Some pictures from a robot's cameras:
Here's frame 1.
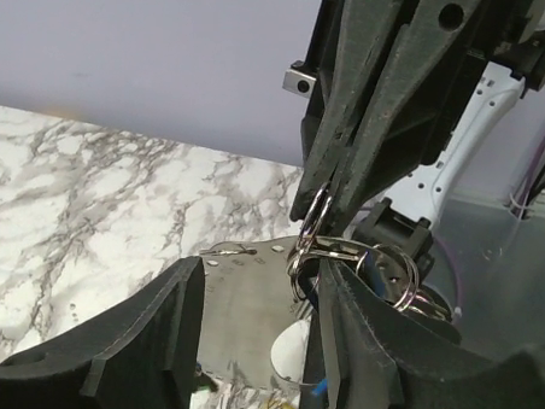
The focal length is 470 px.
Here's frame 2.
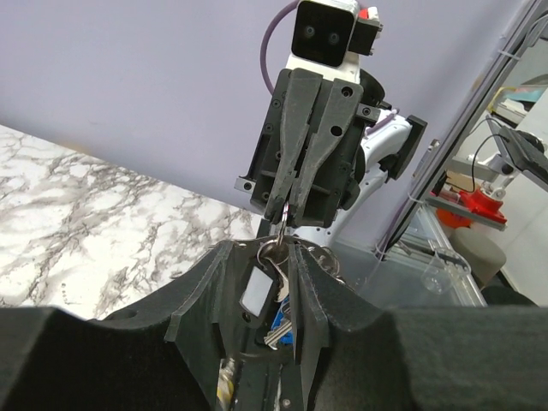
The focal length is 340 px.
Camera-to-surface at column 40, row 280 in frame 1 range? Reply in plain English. I'd say 22.3 inches.
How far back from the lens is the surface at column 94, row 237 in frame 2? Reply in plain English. Estimated at 24.4 inches.
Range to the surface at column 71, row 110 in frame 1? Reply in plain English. 34.0 inches or so.
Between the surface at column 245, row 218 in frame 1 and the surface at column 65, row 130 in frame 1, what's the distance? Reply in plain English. 14.4 inches
